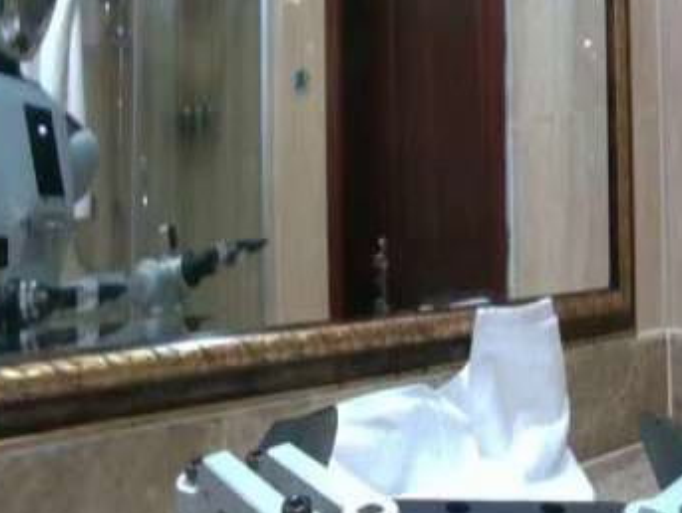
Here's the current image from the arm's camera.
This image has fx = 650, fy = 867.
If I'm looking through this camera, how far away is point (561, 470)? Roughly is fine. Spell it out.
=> Seventy-one centimetres.
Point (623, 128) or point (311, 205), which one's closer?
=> Point (623, 128).
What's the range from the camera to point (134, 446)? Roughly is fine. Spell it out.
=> Fifty-nine centimetres.
